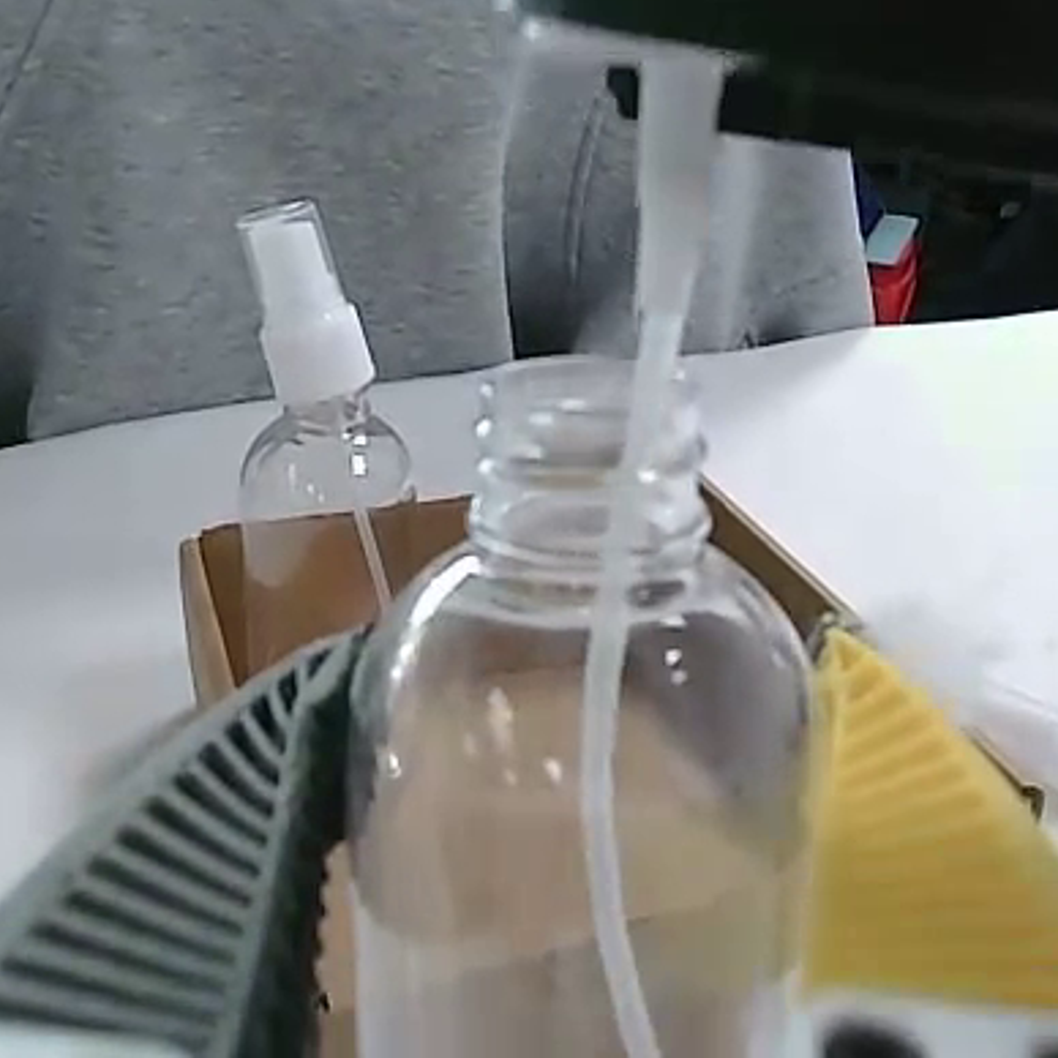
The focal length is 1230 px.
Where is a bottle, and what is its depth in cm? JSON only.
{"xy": [467, 833], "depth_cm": 10.0}
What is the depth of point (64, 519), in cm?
43.8
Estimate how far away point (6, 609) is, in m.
0.389
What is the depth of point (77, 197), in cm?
46.4
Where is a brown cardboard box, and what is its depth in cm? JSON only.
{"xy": [214, 568], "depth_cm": 34.9}
